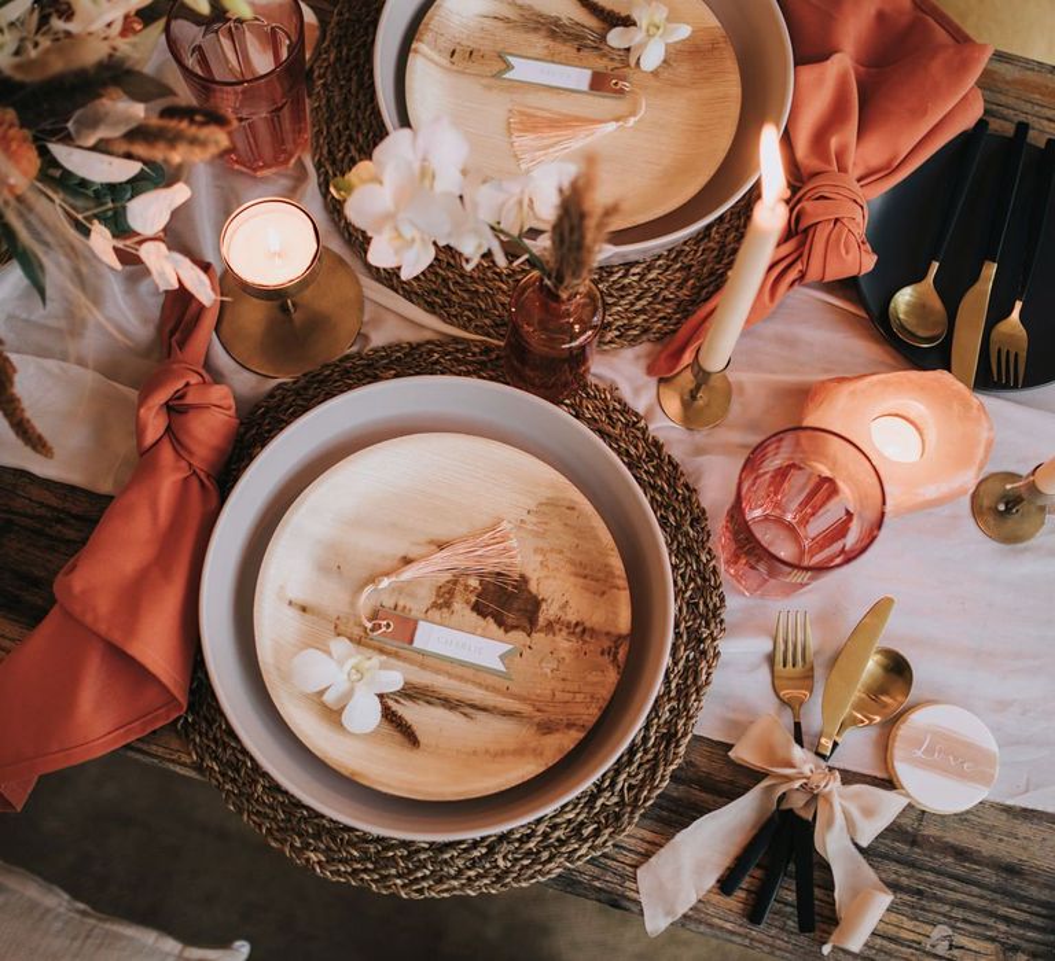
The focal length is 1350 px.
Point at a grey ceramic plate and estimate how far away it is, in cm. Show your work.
Position in the image: (368, 430)
Edge pixels: (208, 669), (649, 512)
Size in pixels = sqrt((649 - 208)^2 + (669 - 512)^2) = 468 px
Real size ≈ 29.5 cm
Depth = focal length * real size / size in pixels = 1350 * 29.5 / 468 = 85.1 cm
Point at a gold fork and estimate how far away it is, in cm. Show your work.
Position in the image: (791, 823)
Edge pixels: (794, 611), (800, 930)
Size in pixels = sqrt((800 - 794)^2 + (930 - 611)^2) = 319 px
Real size ≈ 21.1 cm
Depth = focal length * real size / size in pixels = 1350 * 21.1 / 319 = 89.3 cm
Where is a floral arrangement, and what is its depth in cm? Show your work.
Position in the image: (469, 210)
Edge pixels: (331, 183), (606, 235)
Size in pixels = sqrt((606 - 331)^2 + (235 - 183)^2) = 280 px
Real size ≈ 15.1 cm
Depth = focal length * real size / size in pixels = 1350 * 15.1 / 280 = 72.8 cm
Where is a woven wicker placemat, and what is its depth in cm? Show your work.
Position in the image: (581, 810)
Edge pixels: (388, 893), (614, 394)
Size in pixels = sqrt((614 - 388)^2 + (893 - 394)^2) = 548 px
Real size ≈ 34.3 cm
Depth = focal length * real size / size in pixels = 1350 * 34.3 / 548 = 84.5 cm
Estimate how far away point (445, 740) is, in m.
0.837
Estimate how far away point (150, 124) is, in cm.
69.1
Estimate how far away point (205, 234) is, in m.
0.936
